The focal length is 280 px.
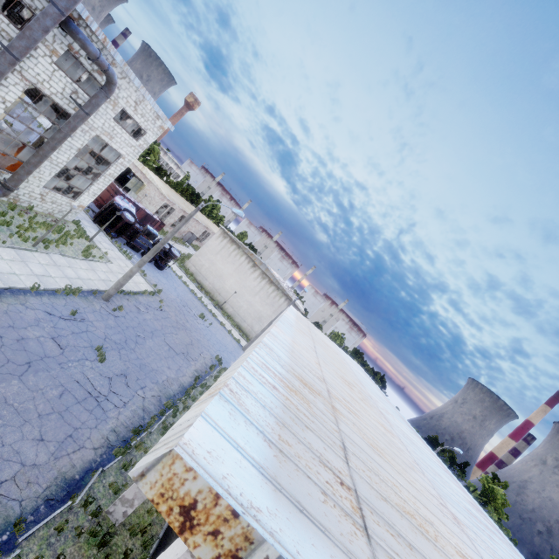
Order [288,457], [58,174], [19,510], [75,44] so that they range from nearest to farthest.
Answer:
1. [288,457]
2. [19,510]
3. [75,44]
4. [58,174]

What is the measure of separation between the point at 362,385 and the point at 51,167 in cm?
2265

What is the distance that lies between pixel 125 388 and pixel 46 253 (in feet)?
32.8

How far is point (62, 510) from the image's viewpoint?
8.07m

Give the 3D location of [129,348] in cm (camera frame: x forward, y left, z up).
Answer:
(1631, 874, -405)

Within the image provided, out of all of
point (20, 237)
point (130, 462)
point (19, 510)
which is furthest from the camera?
point (20, 237)

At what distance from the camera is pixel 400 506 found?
322 cm

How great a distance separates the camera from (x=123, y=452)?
10727 millimetres

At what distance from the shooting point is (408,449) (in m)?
6.62

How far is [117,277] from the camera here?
860 inches

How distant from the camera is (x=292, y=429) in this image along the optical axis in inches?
111

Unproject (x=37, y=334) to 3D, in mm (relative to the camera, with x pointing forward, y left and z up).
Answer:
(12016, 10420, -2384)

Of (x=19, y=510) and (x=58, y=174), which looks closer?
(x=19, y=510)

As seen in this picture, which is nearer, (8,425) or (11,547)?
(11,547)

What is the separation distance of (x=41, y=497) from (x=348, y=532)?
34.1 feet

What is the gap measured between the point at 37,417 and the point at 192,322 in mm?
17501

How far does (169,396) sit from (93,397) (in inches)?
182

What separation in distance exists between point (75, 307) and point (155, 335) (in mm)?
5609

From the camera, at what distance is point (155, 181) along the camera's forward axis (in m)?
42.5

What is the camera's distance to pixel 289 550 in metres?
1.50

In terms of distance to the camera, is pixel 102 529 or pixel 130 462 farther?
pixel 130 462

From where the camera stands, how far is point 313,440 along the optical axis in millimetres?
2967

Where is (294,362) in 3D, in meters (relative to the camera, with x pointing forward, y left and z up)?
(5.50, -0.30, -1.64)
